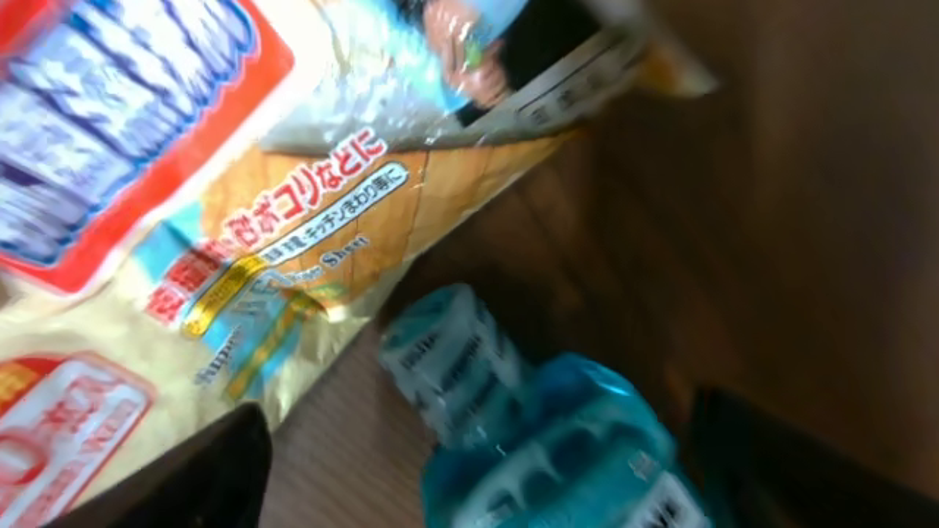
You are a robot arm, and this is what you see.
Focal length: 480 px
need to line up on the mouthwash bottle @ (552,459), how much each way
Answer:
Right 2 centimeters, then down 2 centimeters
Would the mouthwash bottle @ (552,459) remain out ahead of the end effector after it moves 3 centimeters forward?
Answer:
Nope
